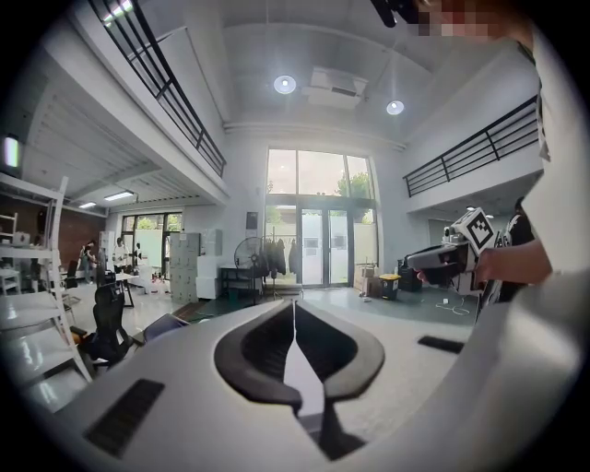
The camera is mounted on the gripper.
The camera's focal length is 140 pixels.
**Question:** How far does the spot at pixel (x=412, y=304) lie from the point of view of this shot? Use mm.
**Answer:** 2296 mm.

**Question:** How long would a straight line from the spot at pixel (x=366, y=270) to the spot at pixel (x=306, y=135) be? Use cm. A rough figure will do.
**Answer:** 458 cm.

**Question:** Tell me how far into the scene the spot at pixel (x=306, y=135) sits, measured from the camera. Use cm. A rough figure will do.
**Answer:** 408 cm.

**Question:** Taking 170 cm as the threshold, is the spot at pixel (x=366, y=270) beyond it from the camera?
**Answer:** Yes.

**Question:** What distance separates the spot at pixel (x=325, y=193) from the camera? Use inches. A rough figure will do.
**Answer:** 169 in.

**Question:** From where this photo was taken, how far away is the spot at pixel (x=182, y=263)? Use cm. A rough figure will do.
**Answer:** 294 cm.

